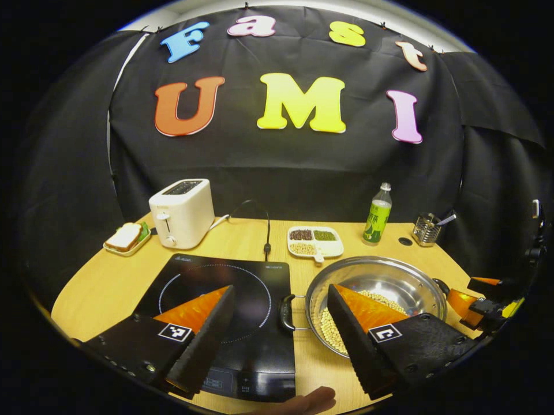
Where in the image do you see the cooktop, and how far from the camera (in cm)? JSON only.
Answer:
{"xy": [246, 297], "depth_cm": 26.5}

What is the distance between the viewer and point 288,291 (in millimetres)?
286

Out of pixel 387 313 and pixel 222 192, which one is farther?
pixel 222 192

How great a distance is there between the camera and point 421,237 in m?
0.44

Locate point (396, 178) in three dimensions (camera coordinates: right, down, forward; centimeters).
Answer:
(51.0, -14.2, 66.2)

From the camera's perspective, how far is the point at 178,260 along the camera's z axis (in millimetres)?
338

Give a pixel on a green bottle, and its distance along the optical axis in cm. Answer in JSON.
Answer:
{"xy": [378, 214], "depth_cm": 44.3}

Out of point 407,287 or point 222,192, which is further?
point 222,192

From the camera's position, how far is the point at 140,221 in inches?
22.30

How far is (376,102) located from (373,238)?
624 millimetres

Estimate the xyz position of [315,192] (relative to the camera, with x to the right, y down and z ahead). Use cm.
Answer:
(15.2, -6.9, 72.0)

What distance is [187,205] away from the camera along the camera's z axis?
1.363 ft

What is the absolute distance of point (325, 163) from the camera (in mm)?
679

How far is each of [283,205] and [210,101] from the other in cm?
57.2

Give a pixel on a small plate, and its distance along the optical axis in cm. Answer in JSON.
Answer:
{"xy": [139, 245], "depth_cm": 40.8}

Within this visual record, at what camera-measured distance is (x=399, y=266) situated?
29.4 cm

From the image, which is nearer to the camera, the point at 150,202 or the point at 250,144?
the point at 150,202

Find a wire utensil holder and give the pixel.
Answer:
[428, 229]

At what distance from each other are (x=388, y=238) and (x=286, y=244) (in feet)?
1.07

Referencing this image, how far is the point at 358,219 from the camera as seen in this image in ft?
2.43

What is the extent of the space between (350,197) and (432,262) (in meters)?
0.44

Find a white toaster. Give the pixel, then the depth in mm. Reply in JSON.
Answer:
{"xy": [182, 212], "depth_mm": 403}
